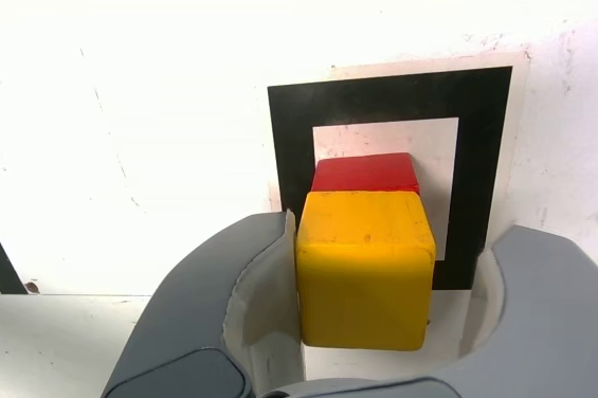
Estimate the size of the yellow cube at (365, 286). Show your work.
True size ≈ 5.3 cm
Edges: (365, 192), (365, 347)
Apparent size = 347 - 192 = 155 px
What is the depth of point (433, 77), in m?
0.165
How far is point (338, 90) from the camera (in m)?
0.172
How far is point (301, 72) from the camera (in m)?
0.170
